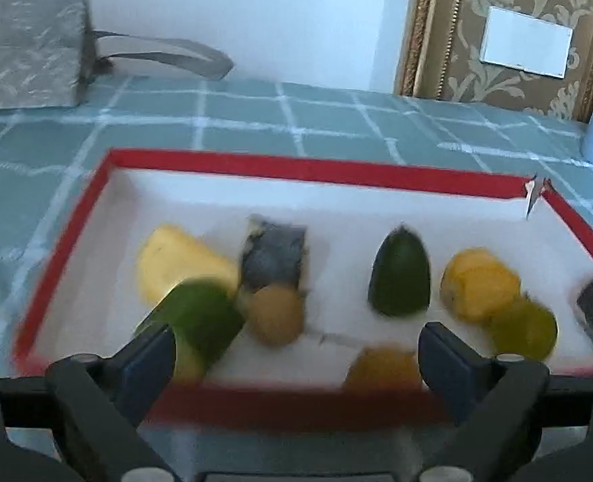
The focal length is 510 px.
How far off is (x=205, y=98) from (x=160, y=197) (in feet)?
0.755

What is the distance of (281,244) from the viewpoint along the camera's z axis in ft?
0.801

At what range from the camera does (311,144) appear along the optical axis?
0.453 meters

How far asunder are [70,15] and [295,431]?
0.411 m

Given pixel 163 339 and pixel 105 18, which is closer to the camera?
pixel 163 339

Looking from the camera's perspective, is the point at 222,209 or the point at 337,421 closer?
the point at 337,421

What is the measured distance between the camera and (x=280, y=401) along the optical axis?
0.177m

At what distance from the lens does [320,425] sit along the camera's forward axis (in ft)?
0.622

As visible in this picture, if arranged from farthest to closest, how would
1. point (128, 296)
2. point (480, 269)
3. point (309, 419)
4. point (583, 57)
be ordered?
point (583, 57)
point (480, 269)
point (128, 296)
point (309, 419)

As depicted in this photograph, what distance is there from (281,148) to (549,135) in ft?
1.295

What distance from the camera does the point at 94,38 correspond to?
1.610 ft

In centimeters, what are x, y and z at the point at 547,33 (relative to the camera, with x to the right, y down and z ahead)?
(41.1, -33.2, 70.7)

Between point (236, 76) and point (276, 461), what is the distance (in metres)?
0.675

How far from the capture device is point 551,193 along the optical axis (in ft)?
1.150

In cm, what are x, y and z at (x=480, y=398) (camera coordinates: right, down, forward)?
(4.0, 3.5, 10.4)

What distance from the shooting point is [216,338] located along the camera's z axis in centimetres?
20.0

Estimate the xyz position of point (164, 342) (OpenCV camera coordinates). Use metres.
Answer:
(-0.035, 0.027, 0.130)

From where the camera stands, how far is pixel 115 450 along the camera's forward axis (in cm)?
6.8

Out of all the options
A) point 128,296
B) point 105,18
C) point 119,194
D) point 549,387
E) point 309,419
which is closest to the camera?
point 549,387

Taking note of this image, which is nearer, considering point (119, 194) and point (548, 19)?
point (119, 194)

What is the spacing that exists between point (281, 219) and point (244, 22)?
0.507 metres

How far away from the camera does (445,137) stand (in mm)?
528

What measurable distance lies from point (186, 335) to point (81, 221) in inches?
4.19
